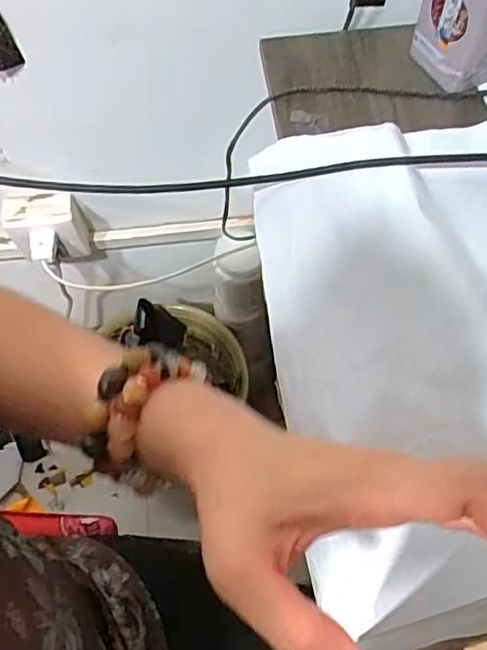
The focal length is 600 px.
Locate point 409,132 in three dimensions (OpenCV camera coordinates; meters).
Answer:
(0.144, -0.167, 0.515)

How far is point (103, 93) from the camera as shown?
0.64 metres

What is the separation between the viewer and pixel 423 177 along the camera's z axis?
0.48m

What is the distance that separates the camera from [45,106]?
2.115 ft

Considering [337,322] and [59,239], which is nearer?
[337,322]

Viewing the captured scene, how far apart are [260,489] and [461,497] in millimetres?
73

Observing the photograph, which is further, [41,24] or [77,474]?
[77,474]

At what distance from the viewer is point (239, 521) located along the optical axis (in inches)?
8.69

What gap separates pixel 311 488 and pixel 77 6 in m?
0.52

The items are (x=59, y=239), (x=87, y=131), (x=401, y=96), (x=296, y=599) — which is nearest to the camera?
(x=296, y=599)

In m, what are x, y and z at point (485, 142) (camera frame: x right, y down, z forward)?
(0.215, -0.162, 0.522)

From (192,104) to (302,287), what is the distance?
0.29m

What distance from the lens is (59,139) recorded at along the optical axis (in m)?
0.68

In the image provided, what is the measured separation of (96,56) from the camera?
0.60 meters

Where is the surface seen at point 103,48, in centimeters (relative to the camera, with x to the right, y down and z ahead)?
(-13.6, -26.9, 59.6)

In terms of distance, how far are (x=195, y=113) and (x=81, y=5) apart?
0.495 ft

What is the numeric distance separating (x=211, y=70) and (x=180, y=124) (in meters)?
0.08

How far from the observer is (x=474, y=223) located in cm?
46.1

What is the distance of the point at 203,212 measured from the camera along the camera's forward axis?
0.83 metres

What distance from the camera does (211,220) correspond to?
0.84 metres

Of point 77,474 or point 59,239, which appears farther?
point 77,474

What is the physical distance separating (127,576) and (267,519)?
350 mm

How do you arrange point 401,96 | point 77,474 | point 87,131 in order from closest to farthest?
point 401,96 < point 87,131 < point 77,474
